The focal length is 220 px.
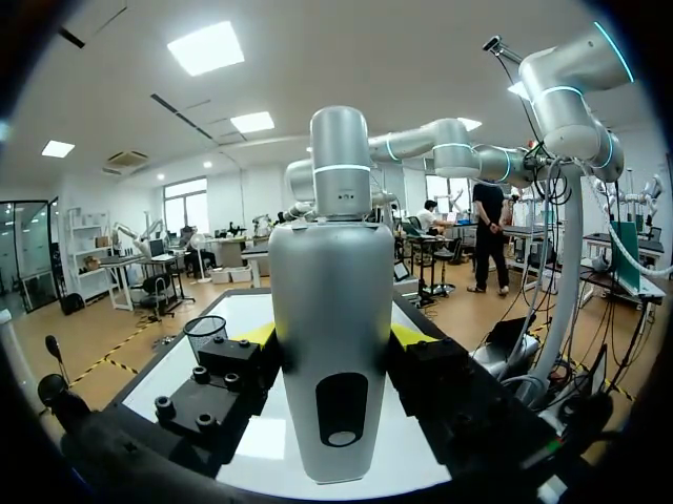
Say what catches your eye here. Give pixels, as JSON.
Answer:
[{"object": "silver inspection probe", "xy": [330, 306]}]

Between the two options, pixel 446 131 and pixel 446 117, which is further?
pixel 446 117

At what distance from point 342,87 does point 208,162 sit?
3.42 meters

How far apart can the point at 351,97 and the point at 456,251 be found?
8.099ft

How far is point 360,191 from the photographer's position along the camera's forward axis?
13.34 inches

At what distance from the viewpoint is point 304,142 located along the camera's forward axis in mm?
3990

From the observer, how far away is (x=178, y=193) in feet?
16.33

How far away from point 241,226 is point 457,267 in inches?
196.83

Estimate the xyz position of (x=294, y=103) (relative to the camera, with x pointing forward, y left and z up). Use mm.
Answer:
(2561, 561, 1944)

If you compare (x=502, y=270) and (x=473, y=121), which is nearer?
(x=502, y=270)

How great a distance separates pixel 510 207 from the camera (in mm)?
4768

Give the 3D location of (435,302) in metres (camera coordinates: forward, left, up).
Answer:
(2.287, -1.132, -0.655)

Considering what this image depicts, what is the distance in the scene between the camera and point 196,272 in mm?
4299

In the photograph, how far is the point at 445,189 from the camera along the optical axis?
205.62 inches

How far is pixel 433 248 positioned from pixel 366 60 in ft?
7.70

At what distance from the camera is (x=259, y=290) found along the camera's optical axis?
2.802 ft

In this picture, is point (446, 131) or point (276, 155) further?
point (276, 155)

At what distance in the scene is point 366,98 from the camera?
2.56 meters
